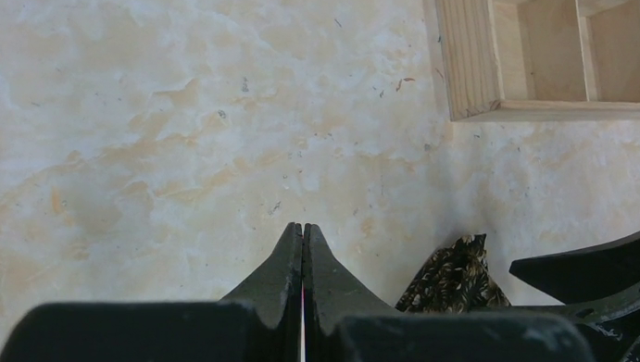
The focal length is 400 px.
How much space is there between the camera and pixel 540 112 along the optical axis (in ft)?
1.102

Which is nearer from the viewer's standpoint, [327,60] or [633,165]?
[327,60]

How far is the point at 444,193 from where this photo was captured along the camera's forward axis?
13.01 inches

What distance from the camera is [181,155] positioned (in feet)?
0.777

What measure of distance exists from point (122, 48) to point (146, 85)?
0.080ft

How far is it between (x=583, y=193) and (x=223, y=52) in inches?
14.99

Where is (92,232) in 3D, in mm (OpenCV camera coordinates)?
(-124, 28, 211)

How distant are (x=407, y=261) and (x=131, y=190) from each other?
0.660 feet

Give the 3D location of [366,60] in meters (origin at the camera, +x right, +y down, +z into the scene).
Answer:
(0.035, -0.091, 0.306)

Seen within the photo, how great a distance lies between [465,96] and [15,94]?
0.303 m

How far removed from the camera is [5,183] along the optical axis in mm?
195

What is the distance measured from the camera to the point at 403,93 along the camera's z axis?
1.048ft

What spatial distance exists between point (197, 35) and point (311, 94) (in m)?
0.084

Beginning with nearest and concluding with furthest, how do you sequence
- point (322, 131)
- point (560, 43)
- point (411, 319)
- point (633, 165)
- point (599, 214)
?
1. point (411, 319)
2. point (322, 131)
3. point (560, 43)
4. point (599, 214)
5. point (633, 165)

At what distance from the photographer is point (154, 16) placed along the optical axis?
0.237 metres

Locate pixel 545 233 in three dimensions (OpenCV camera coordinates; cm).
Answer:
(21.2, 5.0, 38.4)

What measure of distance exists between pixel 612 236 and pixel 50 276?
509 mm

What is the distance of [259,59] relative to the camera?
0.872 feet

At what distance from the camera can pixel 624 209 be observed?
0.450 meters

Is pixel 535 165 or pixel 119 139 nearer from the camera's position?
pixel 119 139

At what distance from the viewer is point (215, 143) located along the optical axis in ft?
0.810

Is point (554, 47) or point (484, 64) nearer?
point (484, 64)

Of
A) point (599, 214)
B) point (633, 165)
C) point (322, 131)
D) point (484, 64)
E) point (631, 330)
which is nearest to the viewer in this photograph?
point (631, 330)
